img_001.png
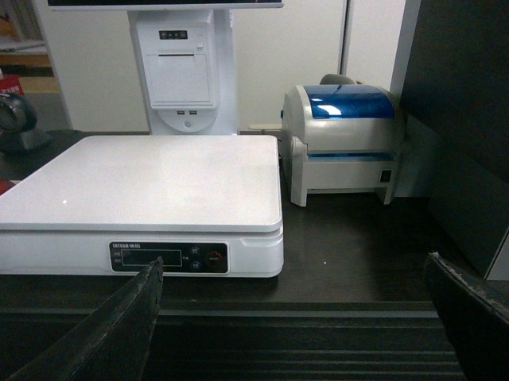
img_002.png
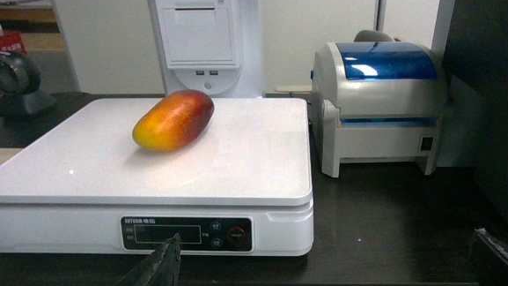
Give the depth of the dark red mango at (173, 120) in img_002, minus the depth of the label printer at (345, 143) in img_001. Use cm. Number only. -8
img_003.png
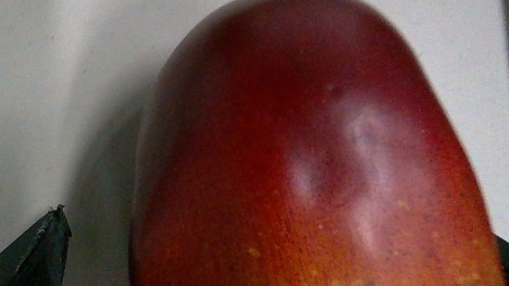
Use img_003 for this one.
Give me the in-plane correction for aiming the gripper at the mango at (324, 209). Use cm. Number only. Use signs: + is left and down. -1, -3
